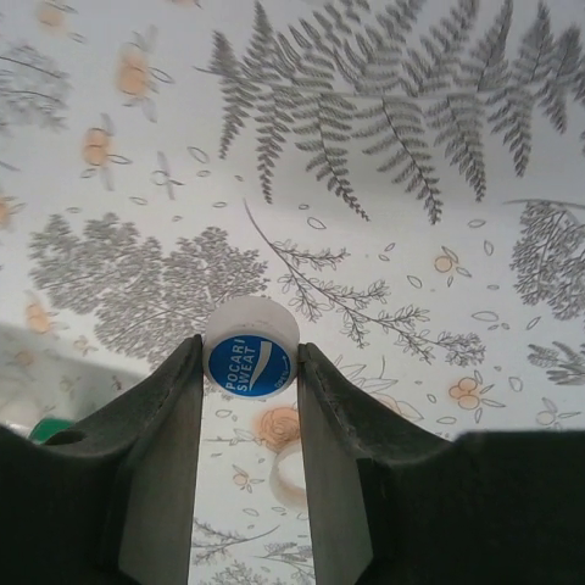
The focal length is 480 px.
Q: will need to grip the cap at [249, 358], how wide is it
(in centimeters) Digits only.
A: 2.7
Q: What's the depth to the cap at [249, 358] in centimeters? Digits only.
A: 13.8
